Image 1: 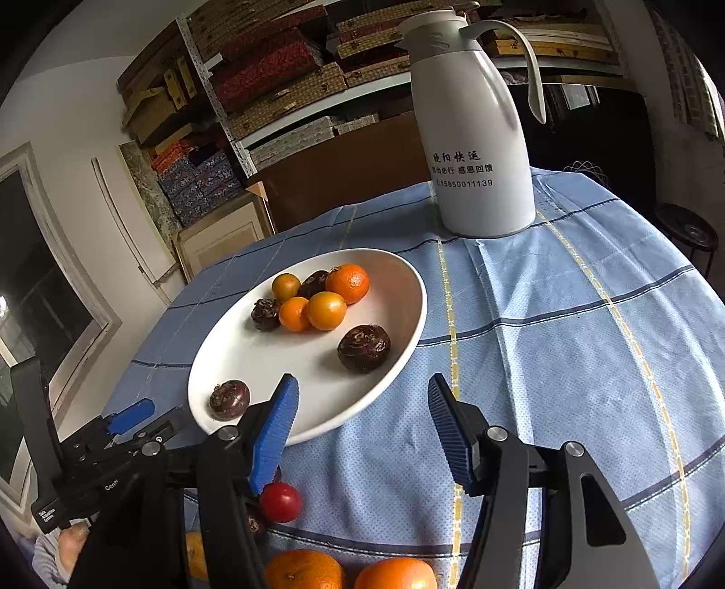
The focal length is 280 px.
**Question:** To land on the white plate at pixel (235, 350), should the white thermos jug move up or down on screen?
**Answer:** Down.

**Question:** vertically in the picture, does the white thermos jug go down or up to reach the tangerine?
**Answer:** Down.

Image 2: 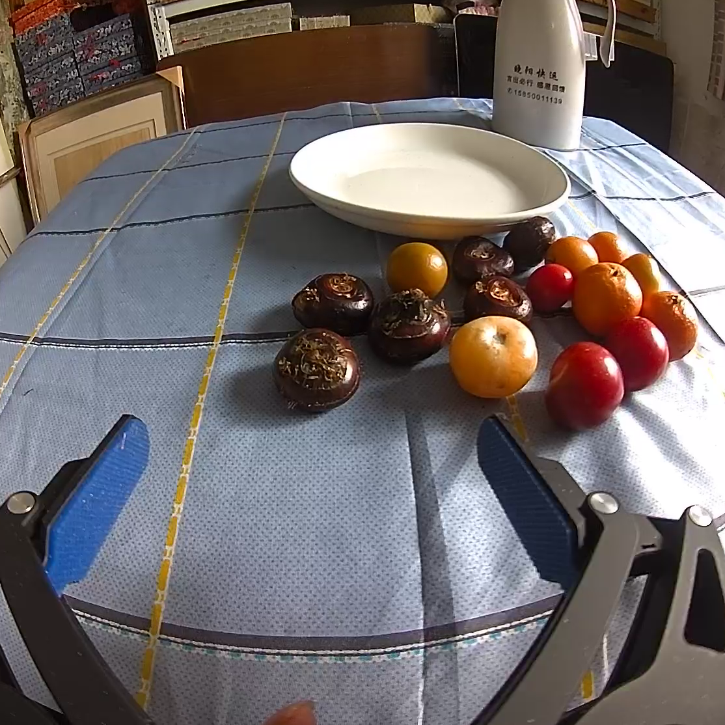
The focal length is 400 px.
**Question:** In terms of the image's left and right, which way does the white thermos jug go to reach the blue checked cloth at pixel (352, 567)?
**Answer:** Left.

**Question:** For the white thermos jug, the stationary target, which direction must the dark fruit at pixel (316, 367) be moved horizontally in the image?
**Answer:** Right.

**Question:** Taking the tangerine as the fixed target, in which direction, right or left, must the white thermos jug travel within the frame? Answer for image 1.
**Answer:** Left.

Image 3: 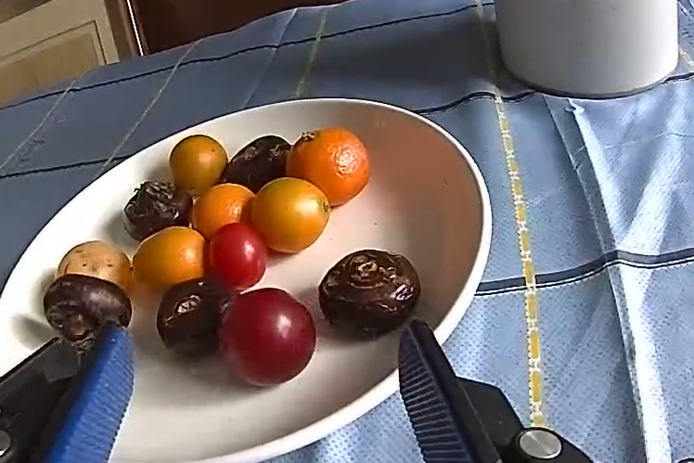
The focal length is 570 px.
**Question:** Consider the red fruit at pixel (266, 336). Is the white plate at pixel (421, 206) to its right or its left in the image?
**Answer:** Right.

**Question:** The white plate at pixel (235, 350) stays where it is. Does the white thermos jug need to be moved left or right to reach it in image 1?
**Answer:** Left.

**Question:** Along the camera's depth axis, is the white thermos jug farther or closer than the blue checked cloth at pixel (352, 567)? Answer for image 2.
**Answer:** Farther.

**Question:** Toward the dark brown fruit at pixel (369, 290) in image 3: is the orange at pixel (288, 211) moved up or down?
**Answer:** Down.

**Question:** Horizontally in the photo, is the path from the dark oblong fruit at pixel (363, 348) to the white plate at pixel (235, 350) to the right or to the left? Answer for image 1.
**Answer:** Left.

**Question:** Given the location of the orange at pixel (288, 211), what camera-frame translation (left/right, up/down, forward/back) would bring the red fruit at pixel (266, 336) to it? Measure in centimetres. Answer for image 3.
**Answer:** 1.0cm to the right; 4.5cm up; 6.5cm forward.

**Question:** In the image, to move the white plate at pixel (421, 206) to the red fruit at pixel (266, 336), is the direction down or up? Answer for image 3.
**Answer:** Down.

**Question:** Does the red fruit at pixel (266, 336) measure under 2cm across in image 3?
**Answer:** No.

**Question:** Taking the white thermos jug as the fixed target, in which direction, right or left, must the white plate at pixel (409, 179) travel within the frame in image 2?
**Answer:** Right.

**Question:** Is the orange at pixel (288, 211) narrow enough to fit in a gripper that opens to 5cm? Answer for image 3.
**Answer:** Yes.

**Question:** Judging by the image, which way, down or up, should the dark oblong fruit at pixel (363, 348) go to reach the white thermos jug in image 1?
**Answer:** Up.

